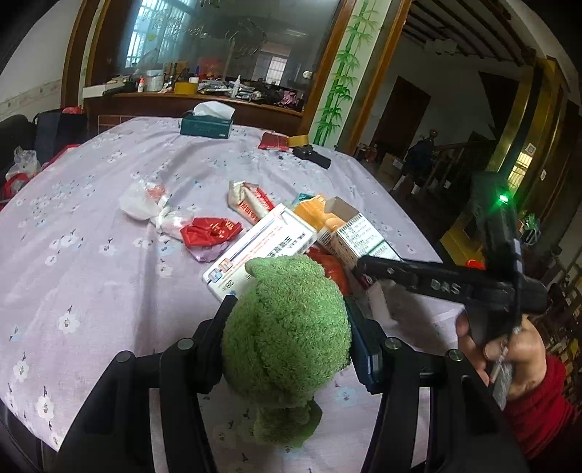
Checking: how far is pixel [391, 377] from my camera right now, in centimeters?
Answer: Around 6.1 cm.
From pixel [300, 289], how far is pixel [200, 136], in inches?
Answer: About 23.7 in apart.
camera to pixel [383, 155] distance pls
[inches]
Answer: Pixel [383, 155] sits about 163.1 in away.
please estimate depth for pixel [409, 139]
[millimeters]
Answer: 4119 mm, roughly.
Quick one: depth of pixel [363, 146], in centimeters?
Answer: 412.2 cm from the camera.
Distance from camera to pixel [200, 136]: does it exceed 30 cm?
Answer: yes
